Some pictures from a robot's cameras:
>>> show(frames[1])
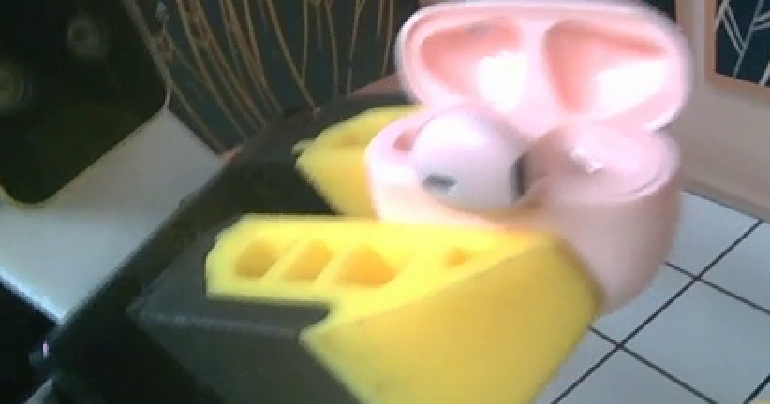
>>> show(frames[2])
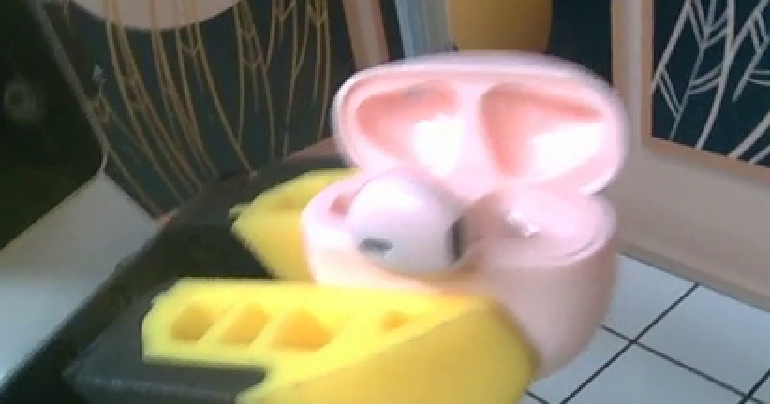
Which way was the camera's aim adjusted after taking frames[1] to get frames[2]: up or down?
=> up
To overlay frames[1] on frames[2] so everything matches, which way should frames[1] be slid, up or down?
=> down
